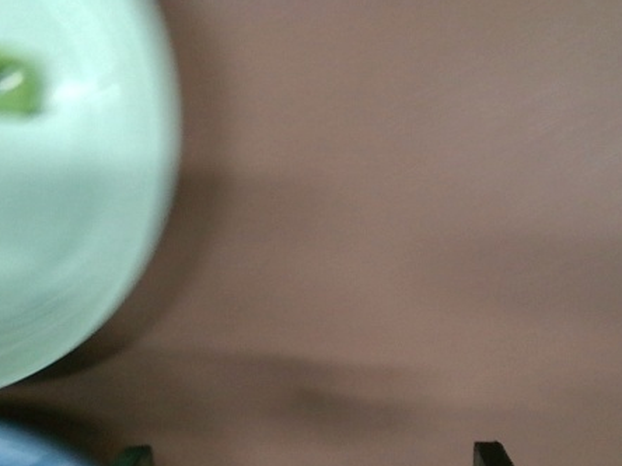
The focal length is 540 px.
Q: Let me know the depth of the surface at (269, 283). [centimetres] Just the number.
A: 22.1
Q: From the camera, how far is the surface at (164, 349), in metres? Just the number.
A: 0.229
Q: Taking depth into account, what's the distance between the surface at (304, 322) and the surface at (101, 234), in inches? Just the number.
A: 3.5
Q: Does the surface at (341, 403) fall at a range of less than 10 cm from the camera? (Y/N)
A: N.
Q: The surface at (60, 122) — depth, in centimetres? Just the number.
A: 21.9
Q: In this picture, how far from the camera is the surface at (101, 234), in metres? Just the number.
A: 0.220
